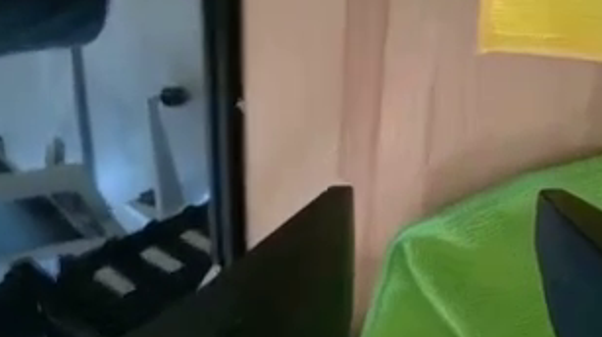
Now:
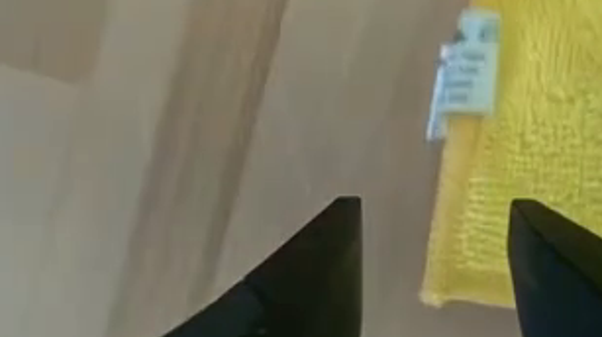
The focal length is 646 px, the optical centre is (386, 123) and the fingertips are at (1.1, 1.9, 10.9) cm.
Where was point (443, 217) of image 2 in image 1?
[483, 10]
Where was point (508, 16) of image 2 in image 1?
out of view
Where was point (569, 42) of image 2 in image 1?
out of view
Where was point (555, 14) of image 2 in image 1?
out of view
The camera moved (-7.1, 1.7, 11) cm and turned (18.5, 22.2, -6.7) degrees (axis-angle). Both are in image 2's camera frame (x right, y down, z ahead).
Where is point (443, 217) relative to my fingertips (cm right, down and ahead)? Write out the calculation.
In image 1: (483, 10)
Lens distortion: small
With the camera's turn undone = (483, 10) rotated by (-18.5, -22.2, 6.7) degrees = (228, 220)
Parallax in x = 228 - 443 = -215 px
Pixels from centre = 228 - 386 = -158 px
Depth = (focal length * move right - pixels from centre * move ahead) / parallax = (646 * (-7.1) - (-158) * 11) / (-215) = (-4586.6 - (-1738)) / (-215) = -2848.6 / (-215) = 13.2 cm
Right of the camera = (x - centre x) * depth / focal length = (443 - 386) * 13.2 / 646 = 1.2 cm
Down from the camera = (y - centre y) * depth / focal length = (217 - 123) * 13.2 / 646 = 1.9 cm
From the fingertips = (right, down, depth) - fingertips = (1.2, 1.9, 13.2) - (1.1, 1.9, 10.9) = (0.1, 0.0, 2.3) cm
Between the fingers? no
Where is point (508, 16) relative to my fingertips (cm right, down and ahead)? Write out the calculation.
In image 1: out of view, so can't triangulate
Depth: about 13.6 cm
Right of the camera = (x - centre x) * depth / focal length = (508 - 386) * 13.6 / 646 = 2.6 cm
Down from the camera = (y - centre y) * depth / focal length = (16 - 123) * 13.6 / 646 = -2.3 cm
From the fingertips = (right, down, depth) - fingertips = (2.6, -2.3, 13.6) - (1.1, 1.9, 10.9) = (1.5, -4.2, 2.7) cm
Between the fingers? no
